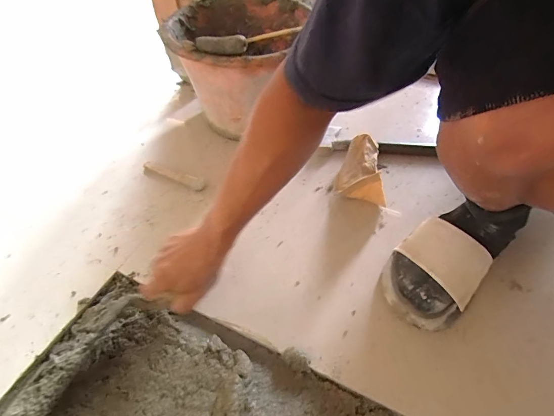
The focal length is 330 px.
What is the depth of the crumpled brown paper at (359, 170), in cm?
56.0
